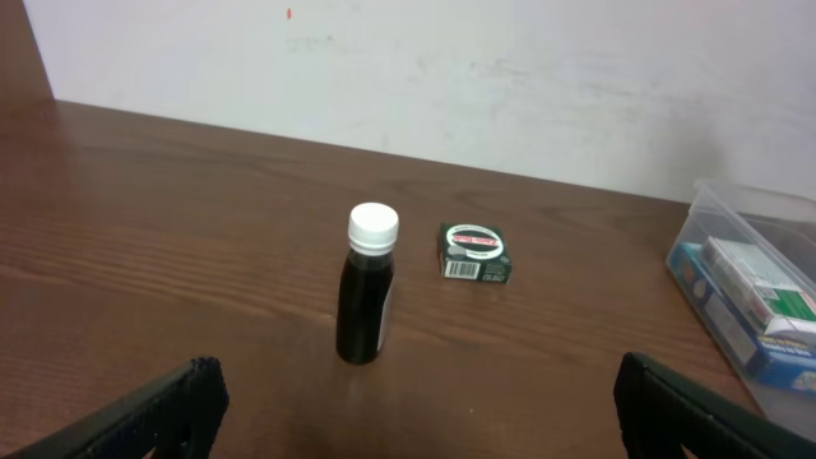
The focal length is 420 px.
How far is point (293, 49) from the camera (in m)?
0.555
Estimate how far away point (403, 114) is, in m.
0.587
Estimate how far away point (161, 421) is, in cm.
7.3
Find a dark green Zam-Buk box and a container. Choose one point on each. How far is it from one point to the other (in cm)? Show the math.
Dark green Zam-Buk box: pixel (474, 256), depth ≈ 38.1 cm
Container: pixel (741, 262), depth ≈ 36.3 cm
Offset across the image ≈ 23.4 cm
Depth offset = 38.1 - 36.3 = 1.8 cm
Distance = sqrt(offset across the image^2 + depth offset^2) = sqrt(23.4^2 + 1.8^2) = 23.5 cm
